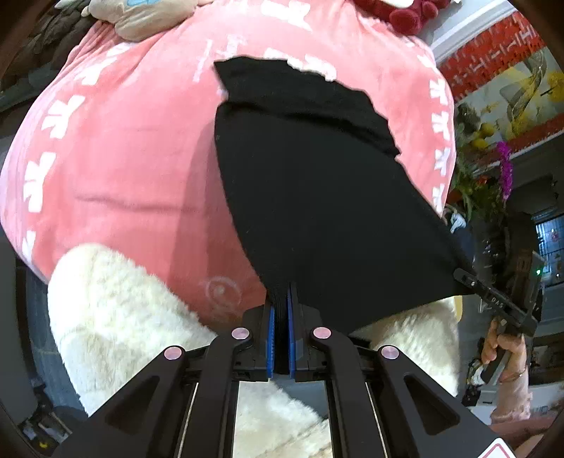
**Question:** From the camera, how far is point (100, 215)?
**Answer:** 8.4 inches

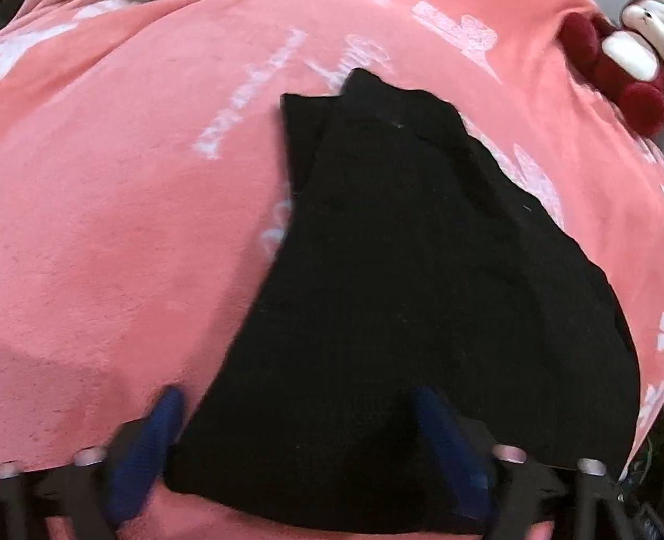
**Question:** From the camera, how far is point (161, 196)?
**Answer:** 4.3 inches

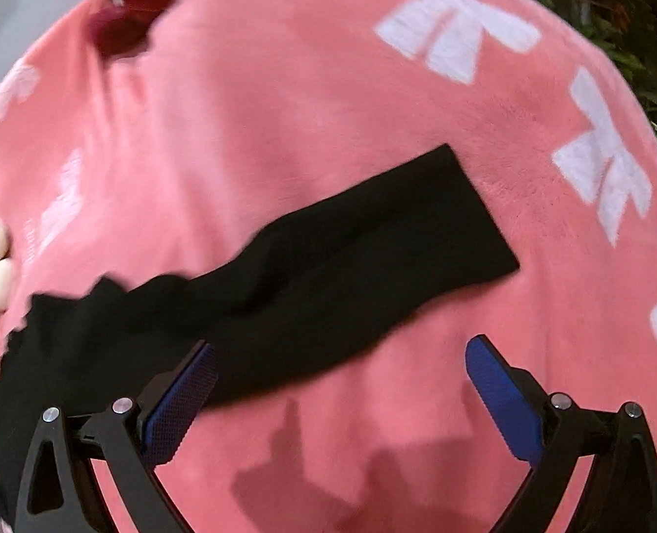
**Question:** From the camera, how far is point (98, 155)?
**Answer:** 18.1 inches

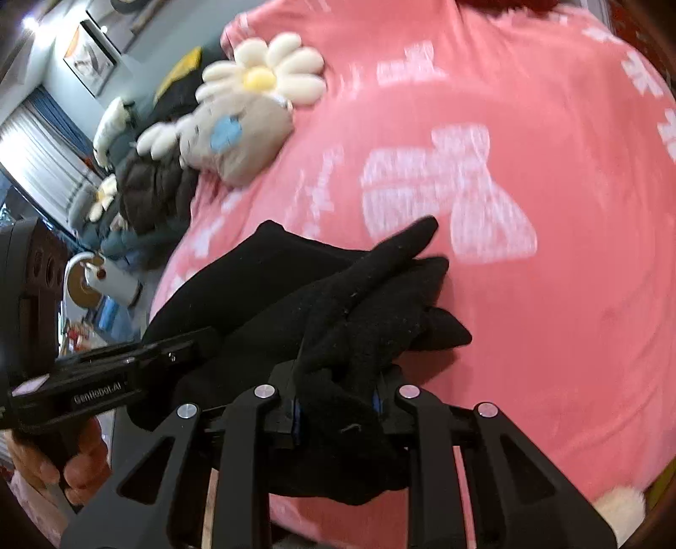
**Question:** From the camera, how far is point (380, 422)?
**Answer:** 2.8 inches

